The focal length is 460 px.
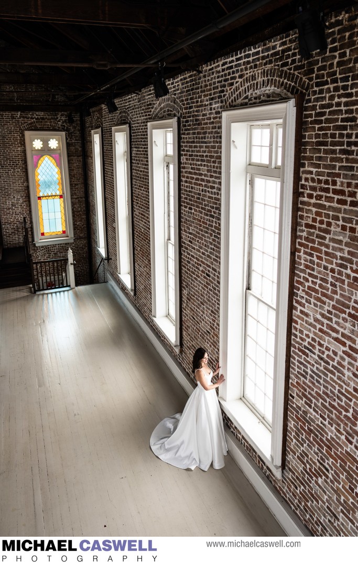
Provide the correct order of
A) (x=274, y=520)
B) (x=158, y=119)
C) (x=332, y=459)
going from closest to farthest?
(x=332, y=459), (x=274, y=520), (x=158, y=119)

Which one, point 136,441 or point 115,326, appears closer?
point 136,441

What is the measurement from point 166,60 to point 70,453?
5.17 m

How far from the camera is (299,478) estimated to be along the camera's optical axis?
426 cm

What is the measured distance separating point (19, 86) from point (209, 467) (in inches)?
490

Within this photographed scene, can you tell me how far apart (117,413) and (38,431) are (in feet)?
3.68

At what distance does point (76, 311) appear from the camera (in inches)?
422

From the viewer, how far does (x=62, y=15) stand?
4.07 m

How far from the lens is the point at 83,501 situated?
512 centimetres

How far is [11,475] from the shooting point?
5566 millimetres

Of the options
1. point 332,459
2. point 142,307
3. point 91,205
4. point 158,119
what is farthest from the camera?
point 91,205

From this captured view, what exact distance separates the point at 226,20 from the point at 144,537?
4.74m

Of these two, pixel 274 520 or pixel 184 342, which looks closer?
pixel 274 520

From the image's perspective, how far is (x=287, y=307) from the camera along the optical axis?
4.07 meters

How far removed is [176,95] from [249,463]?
4.83m

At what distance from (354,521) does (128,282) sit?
8.00 metres

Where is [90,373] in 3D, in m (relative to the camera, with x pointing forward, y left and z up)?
(7.91, 1.51, -1.56)

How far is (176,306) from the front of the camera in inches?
285

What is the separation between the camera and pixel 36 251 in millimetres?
15078

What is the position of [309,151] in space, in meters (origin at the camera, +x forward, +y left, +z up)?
(3.58, -1.00, 1.00)

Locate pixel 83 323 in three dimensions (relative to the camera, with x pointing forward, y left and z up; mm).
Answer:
(10000, 2064, -897)

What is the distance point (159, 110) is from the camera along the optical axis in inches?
286

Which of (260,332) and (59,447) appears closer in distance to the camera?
(260,332)
